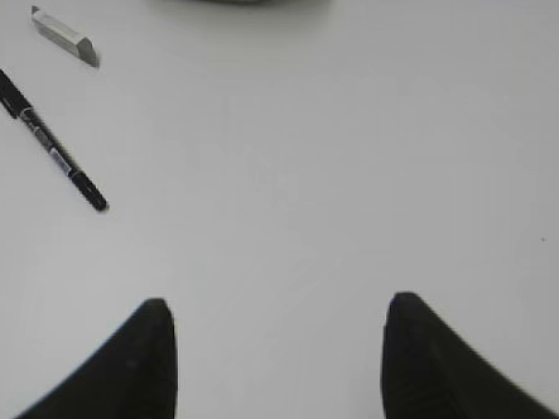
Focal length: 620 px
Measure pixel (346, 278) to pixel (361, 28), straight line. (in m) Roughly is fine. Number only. 0.21
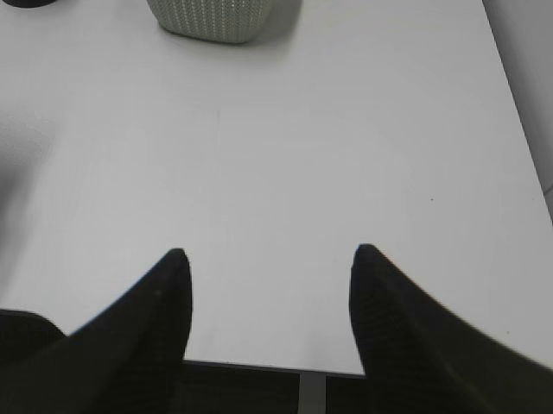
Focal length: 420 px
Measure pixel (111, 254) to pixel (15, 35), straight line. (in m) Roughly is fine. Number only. 0.29
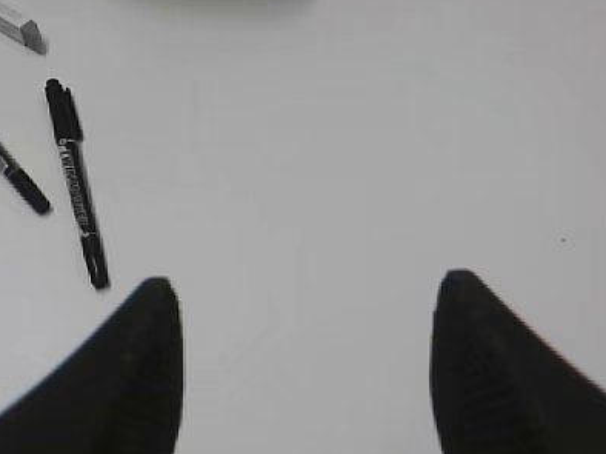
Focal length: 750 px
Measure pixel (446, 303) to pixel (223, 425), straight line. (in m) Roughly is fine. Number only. 0.25
